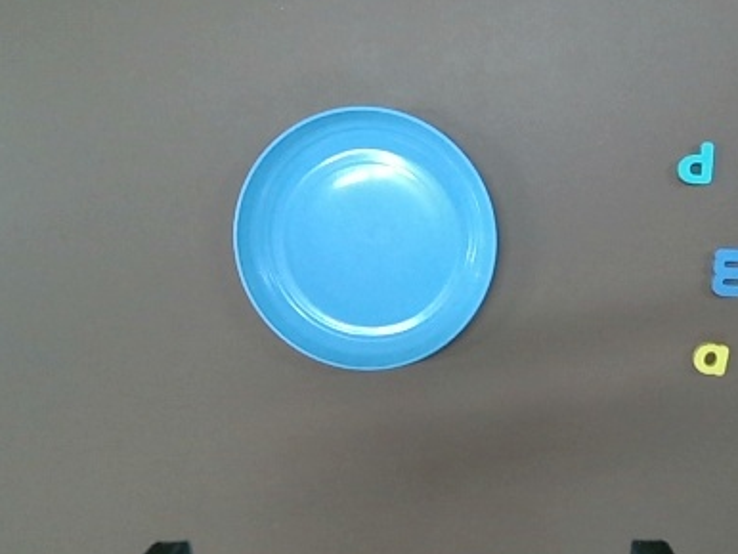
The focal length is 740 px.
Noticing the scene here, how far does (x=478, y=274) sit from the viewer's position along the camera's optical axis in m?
0.548

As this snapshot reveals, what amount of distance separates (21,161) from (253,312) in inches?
8.57

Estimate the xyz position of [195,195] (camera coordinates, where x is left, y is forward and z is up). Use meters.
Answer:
(0.133, 0.599, 0.064)

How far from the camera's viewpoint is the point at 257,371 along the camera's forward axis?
61.0 cm

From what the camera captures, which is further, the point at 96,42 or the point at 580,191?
the point at 96,42

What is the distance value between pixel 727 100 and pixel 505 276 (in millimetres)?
211

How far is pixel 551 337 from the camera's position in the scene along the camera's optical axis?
22.29 inches

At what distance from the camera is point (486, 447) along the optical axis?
1.925 ft

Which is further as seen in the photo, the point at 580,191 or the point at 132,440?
the point at 132,440

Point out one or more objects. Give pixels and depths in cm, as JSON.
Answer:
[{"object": "blue plate", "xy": [366, 239], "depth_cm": 57.6}]

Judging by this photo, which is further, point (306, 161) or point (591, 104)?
point (306, 161)

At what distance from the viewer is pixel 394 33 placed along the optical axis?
0.556m

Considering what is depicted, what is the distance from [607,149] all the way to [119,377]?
1.407 feet

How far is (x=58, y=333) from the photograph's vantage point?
0.635m

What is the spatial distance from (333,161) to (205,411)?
0.230 meters

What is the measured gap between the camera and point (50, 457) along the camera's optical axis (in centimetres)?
65.1

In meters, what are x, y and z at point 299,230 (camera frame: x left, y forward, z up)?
(0.052, 0.582, 0.036)

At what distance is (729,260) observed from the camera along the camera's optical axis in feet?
1.748
